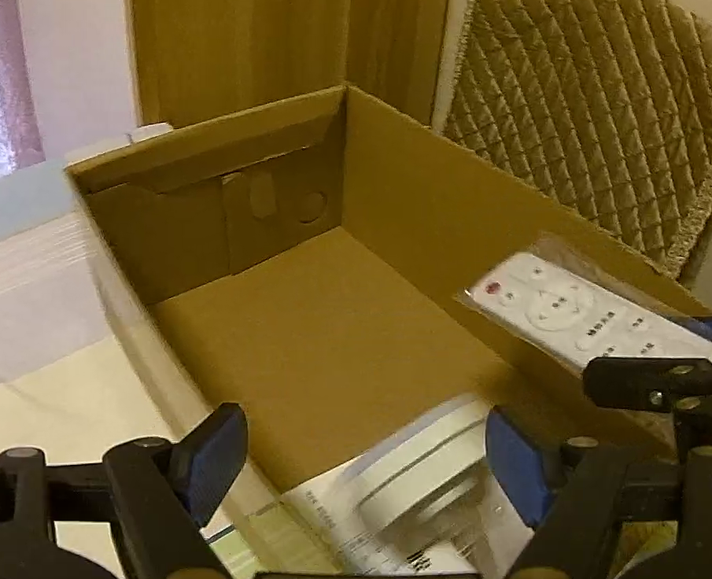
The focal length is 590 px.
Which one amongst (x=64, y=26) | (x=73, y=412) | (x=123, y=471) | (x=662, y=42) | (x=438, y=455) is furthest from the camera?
(x=64, y=26)

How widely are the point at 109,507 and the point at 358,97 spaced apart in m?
0.366

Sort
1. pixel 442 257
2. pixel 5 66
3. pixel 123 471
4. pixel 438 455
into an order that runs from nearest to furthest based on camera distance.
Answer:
pixel 123 471, pixel 438 455, pixel 442 257, pixel 5 66

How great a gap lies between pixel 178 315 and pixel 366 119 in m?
0.195

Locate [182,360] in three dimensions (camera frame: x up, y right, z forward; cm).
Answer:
(-4.8, -11.6, 38.0)

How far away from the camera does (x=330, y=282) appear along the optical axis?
44.9cm

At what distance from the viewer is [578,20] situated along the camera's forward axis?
24.94 inches

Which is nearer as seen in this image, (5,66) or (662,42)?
(662,42)

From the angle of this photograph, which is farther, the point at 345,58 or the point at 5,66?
the point at 5,66

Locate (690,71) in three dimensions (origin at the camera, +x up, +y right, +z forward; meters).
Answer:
(0.240, 0.370, 0.542)

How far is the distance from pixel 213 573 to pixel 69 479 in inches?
1.57

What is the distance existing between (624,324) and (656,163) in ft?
1.615

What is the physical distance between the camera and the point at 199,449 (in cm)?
11.1

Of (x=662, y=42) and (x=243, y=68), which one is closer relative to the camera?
(x=662, y=42)

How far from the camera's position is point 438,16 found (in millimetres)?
843

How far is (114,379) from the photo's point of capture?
0.364 meters

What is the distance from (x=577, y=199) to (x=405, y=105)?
34.3 centimetres

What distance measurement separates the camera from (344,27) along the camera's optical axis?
742 mm

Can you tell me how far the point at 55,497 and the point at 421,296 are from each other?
0.370 meters

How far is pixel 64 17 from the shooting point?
75.1cm

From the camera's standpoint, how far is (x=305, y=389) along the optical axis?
37.2 centimetres

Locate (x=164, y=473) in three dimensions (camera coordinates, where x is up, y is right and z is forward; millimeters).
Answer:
(-34, -36, 102)

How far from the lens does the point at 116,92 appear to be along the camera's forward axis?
2.150ft
